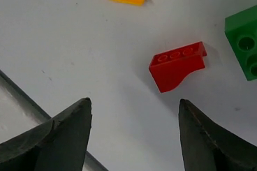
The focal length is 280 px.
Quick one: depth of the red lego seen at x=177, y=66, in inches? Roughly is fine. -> 6
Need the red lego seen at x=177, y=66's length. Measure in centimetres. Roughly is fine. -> 3
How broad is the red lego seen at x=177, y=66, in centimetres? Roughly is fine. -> 2
